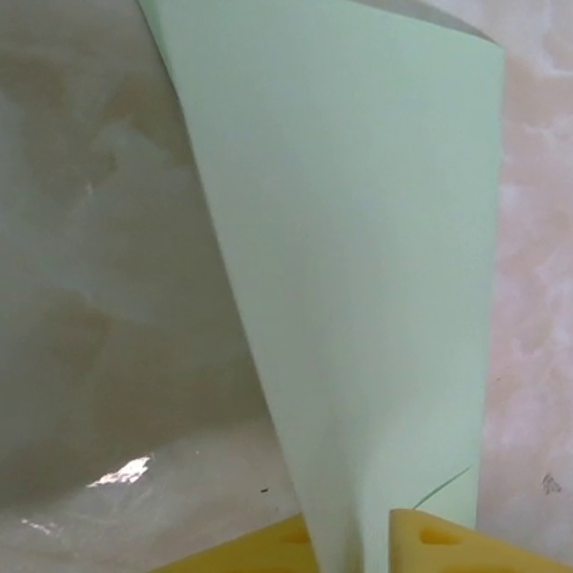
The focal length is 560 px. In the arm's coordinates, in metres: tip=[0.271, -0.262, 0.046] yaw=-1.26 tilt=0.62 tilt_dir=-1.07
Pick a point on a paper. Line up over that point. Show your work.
Paper: at (341, 117)
Going straight down, the gripper lands at: (278, 445)
Gap right in the image: about 0.016 m
Gap up in the image: about 0.065 m
Image right, in the arm's axes = (cos(yaw), sin(yaw)) = (cos(-1.26), sin(-1.26)) = (0.306, -0.952)
Image up, in the arm's axes = (-sin(yaw), cos(yaw)) = (0.952, 0.306)
Move = gap right * image right + gap up * image up = 0.016 * (0.306, -0.952) + 0.065 * (0.952, 0.306) = (0.067, 0.005) m
Goal = tip + move = (0.271, -0.262) + (0.067, 0.005) = (0.338, -0.257) m
Length of the move = sqrt(0.067^2 + 0.005^2) = 0.067 m
Lined up to begin with (within 0.02 m)? 0.067 >= 0.02, so no
